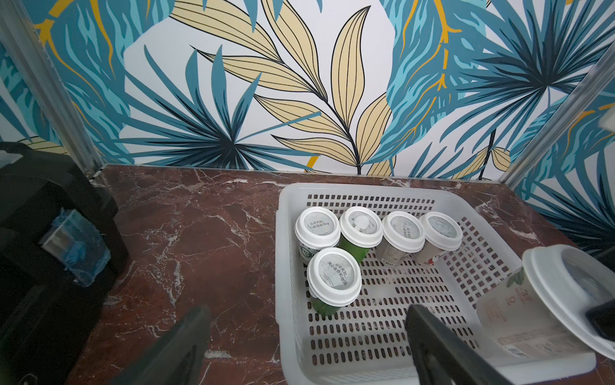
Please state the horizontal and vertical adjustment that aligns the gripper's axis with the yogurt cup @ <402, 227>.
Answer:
In the tool frame, pointing the fingers straight at the yogurt cup @ <402, 227> calls for a shift of 6.4 inches right and 5.1 inches down.
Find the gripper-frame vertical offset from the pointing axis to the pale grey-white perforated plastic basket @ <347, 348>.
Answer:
The gripper's vertical error to the pale grey-white perforated plastic basket @ <347, 348>, expressed in its own frame, is 8.6 inches down.
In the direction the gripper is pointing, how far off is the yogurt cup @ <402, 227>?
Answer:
Depth-wise, along the approach, the yogurt cup @ <402, 227> lies in front of the fingers by 9.5 inches.
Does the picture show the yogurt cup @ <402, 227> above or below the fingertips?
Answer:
In the picture, the yogurt cup @ <402, 227> is above the fingertips.
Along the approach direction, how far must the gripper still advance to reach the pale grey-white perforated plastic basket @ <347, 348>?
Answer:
Looking down the gripper's axis, the fingertips are behind the pale grey-white perforated plastic basket @ <347, 348> by 4.2 inches.
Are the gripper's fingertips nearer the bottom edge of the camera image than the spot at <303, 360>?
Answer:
No.
